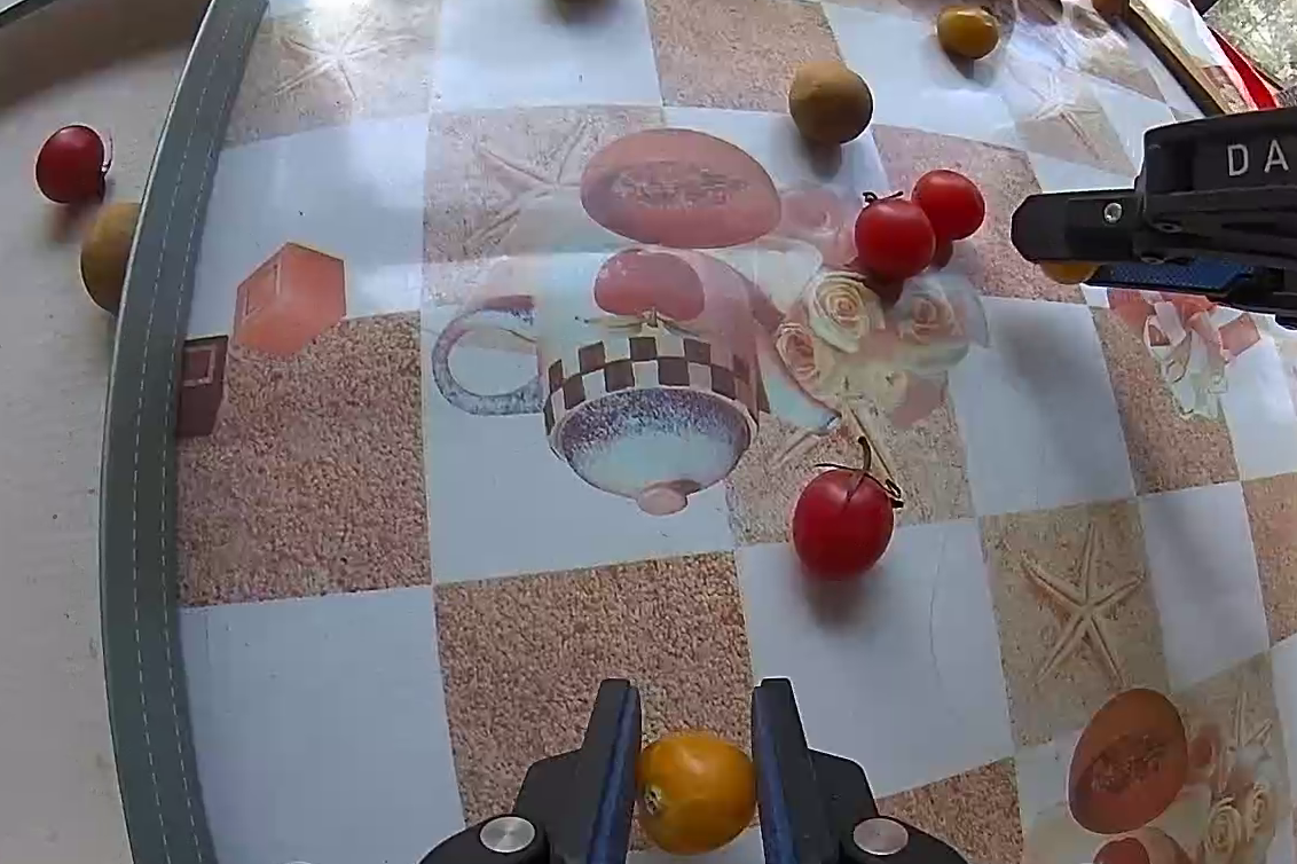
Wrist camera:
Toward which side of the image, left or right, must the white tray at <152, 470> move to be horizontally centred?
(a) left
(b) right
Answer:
b
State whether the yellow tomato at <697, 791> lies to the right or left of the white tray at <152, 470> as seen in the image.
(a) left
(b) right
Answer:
b
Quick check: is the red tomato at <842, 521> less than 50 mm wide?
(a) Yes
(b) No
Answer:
a
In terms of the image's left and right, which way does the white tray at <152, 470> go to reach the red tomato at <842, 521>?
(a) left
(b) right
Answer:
b
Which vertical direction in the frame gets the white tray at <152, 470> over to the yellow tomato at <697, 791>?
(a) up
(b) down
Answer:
b
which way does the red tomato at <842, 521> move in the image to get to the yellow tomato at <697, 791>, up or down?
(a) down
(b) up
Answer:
a
